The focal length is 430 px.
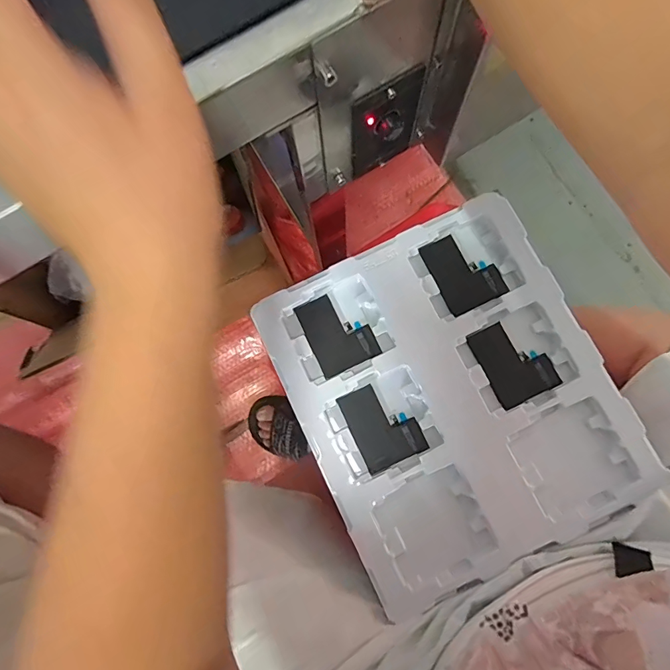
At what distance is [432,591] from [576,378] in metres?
0.232

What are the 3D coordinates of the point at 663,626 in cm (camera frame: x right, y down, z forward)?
(14.6, 13.0, 18.9)

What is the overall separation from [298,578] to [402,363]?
0.213 m

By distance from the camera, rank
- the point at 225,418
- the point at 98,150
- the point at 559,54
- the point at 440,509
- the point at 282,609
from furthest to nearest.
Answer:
the point at 225,418, the point at 440,509, the point at 282,609, the point at 559,54, the point at 98,150

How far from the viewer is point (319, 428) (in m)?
0.400

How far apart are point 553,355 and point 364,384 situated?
183 millimetres

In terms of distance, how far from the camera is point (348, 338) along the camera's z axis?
42.1 centimetres

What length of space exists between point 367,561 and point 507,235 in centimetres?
33.5

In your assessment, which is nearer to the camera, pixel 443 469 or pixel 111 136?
pixel 111 136

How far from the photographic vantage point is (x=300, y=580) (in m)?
0.373

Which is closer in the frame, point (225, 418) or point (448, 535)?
point (448, 535)

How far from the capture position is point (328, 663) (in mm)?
335

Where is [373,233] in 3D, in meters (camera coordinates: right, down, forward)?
(0.092, -0.241, 1.007)

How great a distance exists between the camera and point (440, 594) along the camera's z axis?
1.219 feet

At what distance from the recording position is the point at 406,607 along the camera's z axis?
1.212 ft

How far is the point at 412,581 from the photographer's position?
0.378 m

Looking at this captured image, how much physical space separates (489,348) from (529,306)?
0.058 m

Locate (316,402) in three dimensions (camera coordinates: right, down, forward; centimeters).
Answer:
(-1.8, 6.4, 40.3)

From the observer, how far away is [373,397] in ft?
1.343

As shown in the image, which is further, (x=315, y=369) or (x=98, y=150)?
(x=315, y=369)

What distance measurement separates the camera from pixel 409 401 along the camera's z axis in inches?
15.99

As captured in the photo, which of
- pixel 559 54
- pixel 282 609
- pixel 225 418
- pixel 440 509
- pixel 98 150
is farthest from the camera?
pixel 225 418

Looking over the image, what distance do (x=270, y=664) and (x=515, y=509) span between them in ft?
0.777
